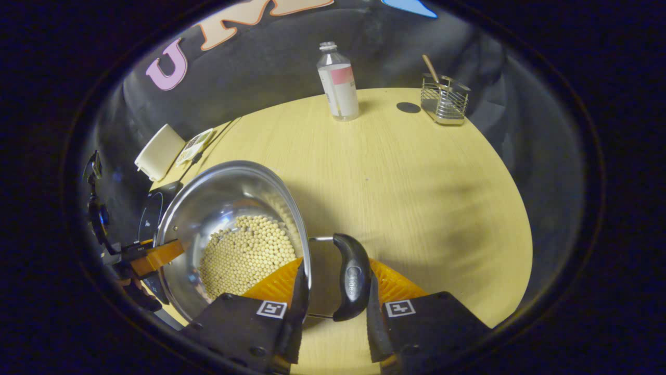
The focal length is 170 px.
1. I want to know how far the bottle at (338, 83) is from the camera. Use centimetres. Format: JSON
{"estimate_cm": 23.9}
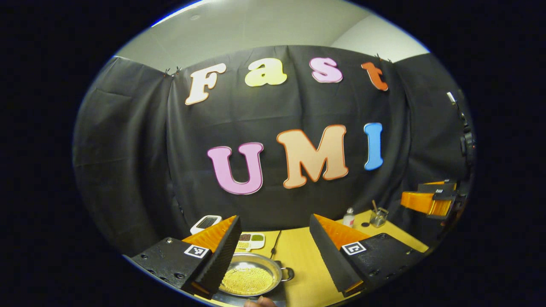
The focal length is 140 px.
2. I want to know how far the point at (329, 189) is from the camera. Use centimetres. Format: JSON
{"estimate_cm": 66.3}
